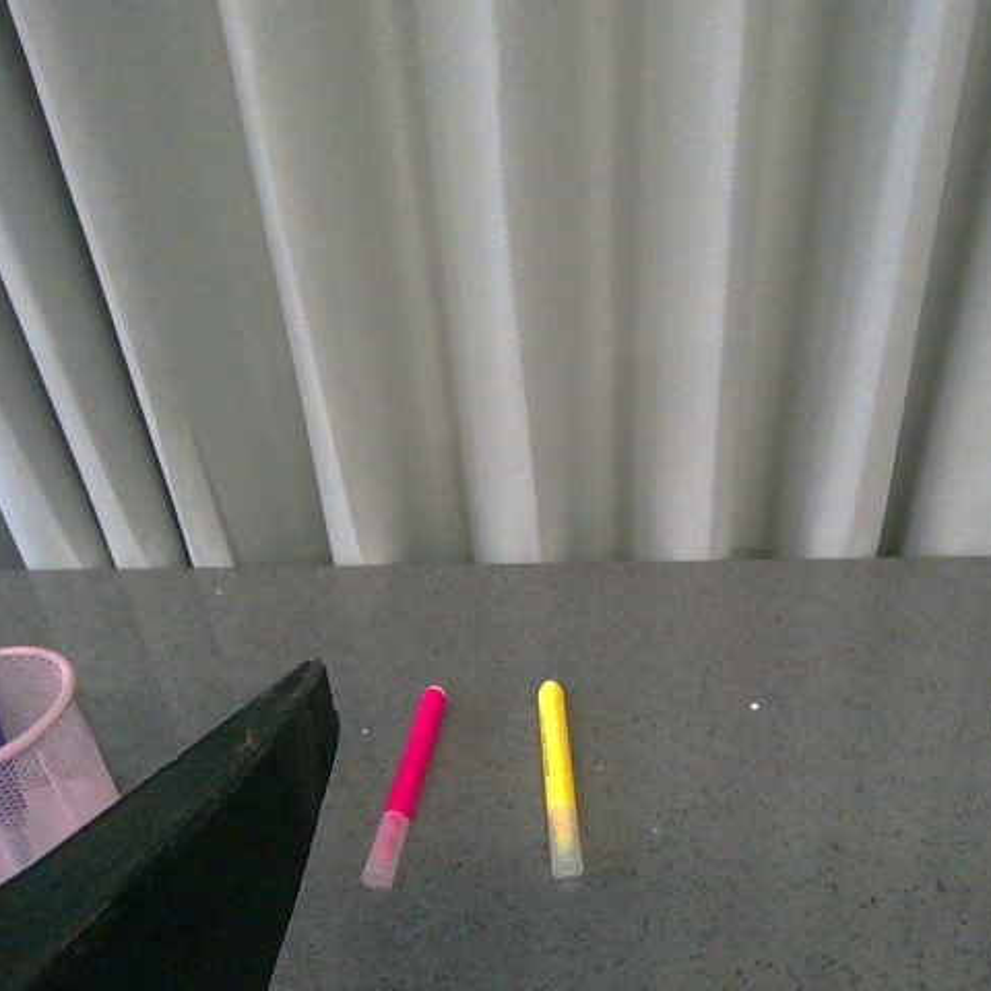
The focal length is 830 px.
A robot computes the horizontal offset from the cup at (34, 795) to the pink pen at (407, 781) in image pixels, with x increasing rightward. Is that offset negative or positive?
positive
Counting objects from the left edge of the photo, would the pink pen at (407, 781) be counted before the cup at (34, 795)?
no
